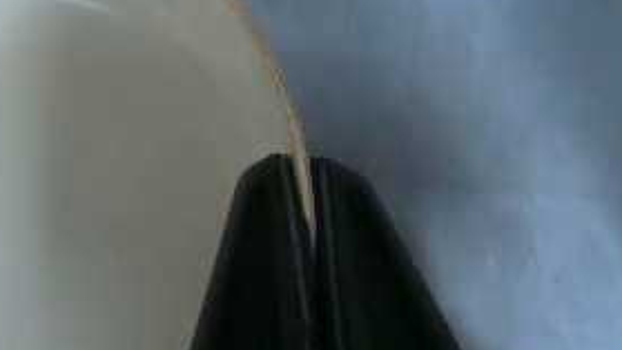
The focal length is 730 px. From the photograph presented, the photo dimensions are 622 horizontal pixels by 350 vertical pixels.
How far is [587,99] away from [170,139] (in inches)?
32.61

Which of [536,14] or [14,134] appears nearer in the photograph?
[14,134]

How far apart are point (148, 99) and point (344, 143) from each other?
2.684ft

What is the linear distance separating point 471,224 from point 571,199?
123mm

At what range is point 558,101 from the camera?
0.917 metres

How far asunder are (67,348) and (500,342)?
0.854 metres

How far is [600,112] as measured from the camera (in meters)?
0.908

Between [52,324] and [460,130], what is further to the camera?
[460,130]

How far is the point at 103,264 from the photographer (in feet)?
0.576

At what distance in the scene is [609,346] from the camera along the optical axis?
92.3cm

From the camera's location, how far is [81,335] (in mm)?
174

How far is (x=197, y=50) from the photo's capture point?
0.165 metres

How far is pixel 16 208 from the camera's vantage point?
18.1cm

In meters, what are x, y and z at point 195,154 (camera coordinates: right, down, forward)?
(-0.027, -0.005, 0.167)

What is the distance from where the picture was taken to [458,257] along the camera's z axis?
959mm

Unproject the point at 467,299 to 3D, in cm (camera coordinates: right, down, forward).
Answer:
(20.0, 16.2, 95.9)

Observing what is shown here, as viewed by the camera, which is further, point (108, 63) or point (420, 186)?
point (420, 186)

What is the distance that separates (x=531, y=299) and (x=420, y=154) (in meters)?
0.230

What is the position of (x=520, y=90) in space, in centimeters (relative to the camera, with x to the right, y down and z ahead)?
(25.6, -10.4, 92.7)

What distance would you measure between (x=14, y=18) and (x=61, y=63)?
1.6 cm

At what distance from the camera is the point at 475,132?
0.945 m
